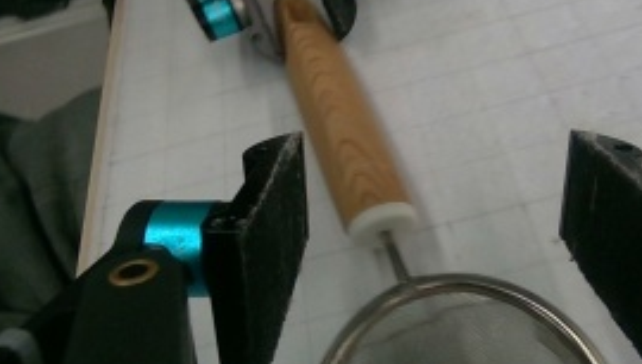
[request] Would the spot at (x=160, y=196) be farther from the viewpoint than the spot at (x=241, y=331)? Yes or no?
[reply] Yes.
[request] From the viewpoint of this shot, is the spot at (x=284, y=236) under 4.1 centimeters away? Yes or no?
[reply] No.
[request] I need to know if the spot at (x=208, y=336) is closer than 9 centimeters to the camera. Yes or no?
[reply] No.
